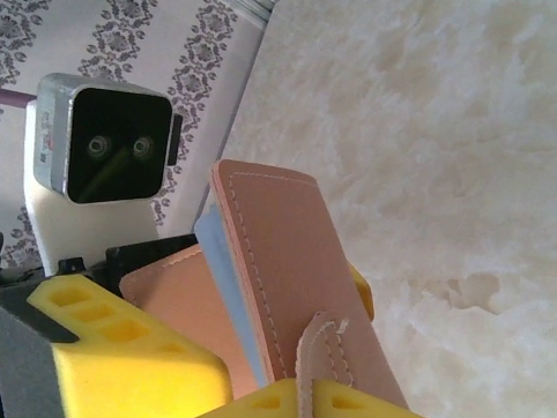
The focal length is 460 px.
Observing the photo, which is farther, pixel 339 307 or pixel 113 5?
pixel 113 5

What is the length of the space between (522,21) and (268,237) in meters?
0.33

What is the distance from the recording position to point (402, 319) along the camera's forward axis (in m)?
0.34

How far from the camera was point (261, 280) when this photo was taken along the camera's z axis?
110mm

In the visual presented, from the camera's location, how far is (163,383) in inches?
4.06

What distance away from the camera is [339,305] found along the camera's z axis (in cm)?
13.0

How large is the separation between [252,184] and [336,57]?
0.48m

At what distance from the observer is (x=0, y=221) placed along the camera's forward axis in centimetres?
65.3

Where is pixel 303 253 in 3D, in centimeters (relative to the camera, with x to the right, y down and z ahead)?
(0.7, 1.3, 12.9)

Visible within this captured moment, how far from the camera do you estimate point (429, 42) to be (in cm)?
43.2

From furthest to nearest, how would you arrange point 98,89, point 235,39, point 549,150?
1. point 235,39
2. point 549,150
3. point 98,89

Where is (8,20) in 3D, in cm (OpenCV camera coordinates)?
(-37.5, -26.2, 65.9)

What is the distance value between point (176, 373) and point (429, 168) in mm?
317

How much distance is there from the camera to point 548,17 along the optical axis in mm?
330

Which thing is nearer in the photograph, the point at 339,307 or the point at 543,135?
the point at 339,307

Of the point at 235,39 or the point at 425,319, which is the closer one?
the point at 425,319

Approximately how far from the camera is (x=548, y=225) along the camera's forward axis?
0.27 metres

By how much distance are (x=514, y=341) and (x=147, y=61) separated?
2.260ft

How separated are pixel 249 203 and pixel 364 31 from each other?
0.47 m

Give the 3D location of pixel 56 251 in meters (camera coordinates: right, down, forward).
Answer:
(-0.084, 0.016, 0.174)

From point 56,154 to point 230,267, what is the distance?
0.263 feet

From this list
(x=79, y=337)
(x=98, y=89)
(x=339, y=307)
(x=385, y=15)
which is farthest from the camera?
(x=385, y=15)

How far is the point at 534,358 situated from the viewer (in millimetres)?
252
